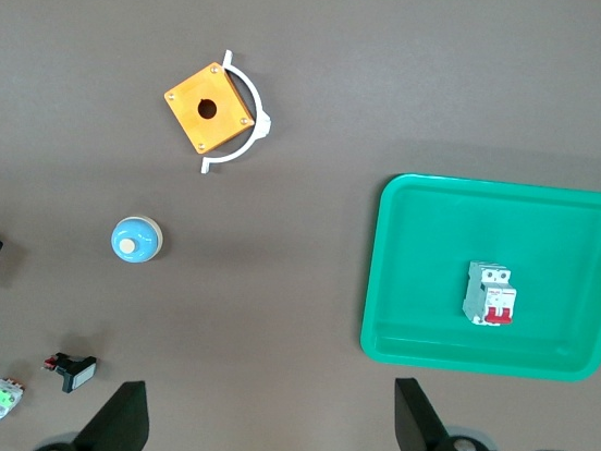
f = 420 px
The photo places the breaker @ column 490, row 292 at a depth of 517 millimeters.
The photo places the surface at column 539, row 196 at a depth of 529 millimeters.
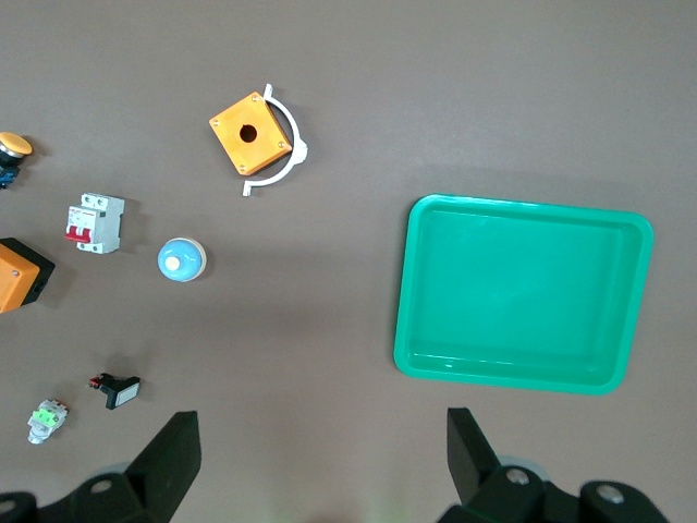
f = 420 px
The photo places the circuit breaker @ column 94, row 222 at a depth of 548 millimeters.
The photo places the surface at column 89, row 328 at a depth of 643 millimeters.
